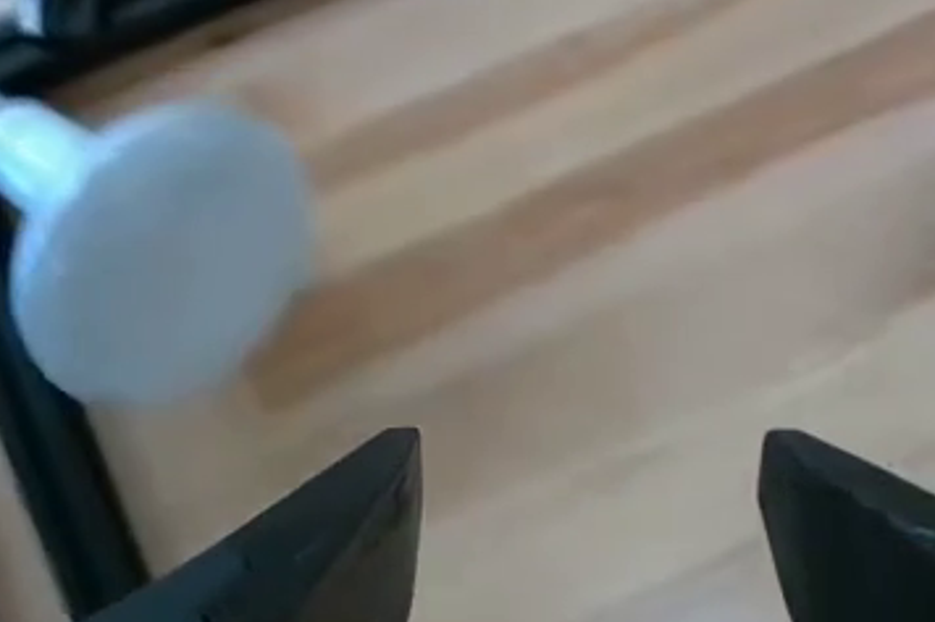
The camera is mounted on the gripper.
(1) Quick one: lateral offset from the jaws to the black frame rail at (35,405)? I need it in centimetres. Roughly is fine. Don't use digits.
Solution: Left sixteen centimetres
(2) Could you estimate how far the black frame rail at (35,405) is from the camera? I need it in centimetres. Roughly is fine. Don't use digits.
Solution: Twenty-seven centimetres
